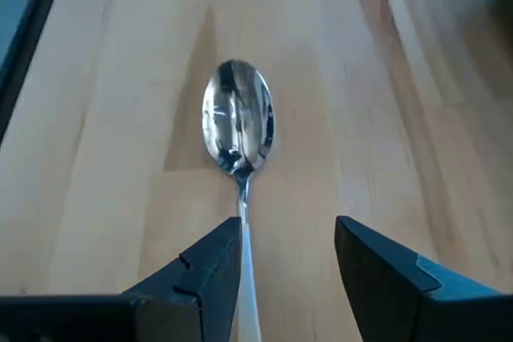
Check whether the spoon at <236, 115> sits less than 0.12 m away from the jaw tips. Yes.
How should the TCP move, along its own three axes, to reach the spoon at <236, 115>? Left by 0.022 m, up by 0.032 m, forward by 0.040 m.
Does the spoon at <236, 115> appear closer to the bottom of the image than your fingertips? No.
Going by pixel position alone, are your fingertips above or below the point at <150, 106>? Below.
